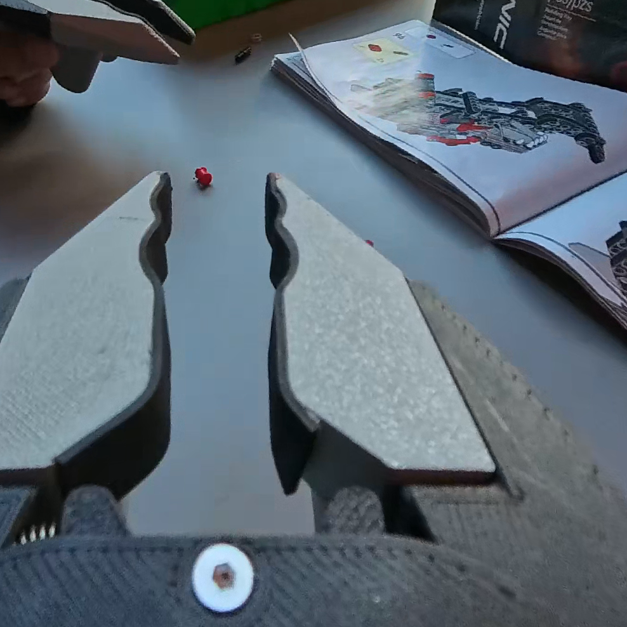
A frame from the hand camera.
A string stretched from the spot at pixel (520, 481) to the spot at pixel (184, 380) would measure 14.7 cm.
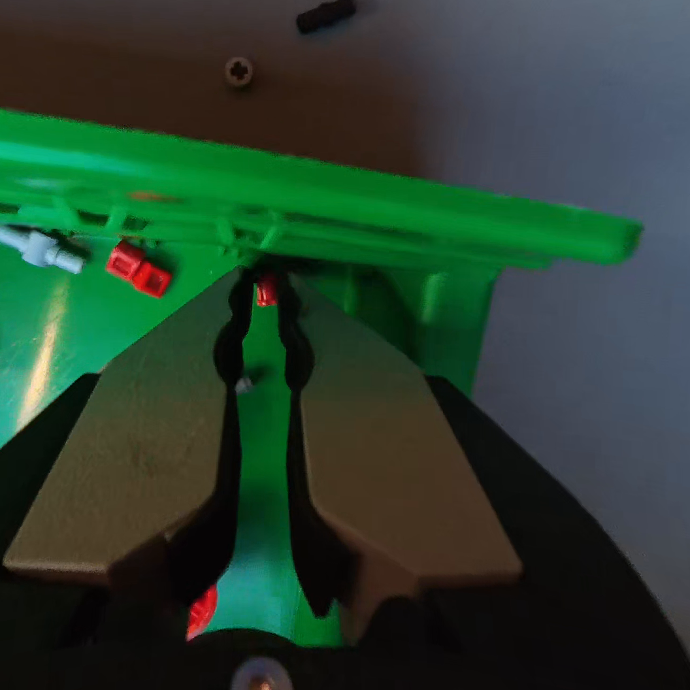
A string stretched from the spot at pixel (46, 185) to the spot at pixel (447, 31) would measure 13.6 cm.
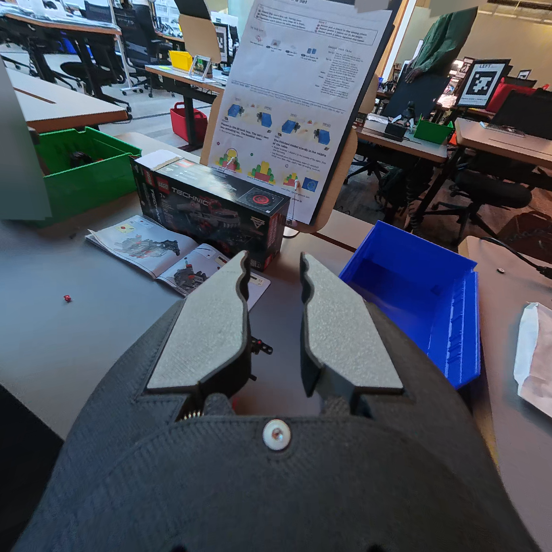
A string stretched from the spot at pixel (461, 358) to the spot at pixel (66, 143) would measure 99.9 cm.
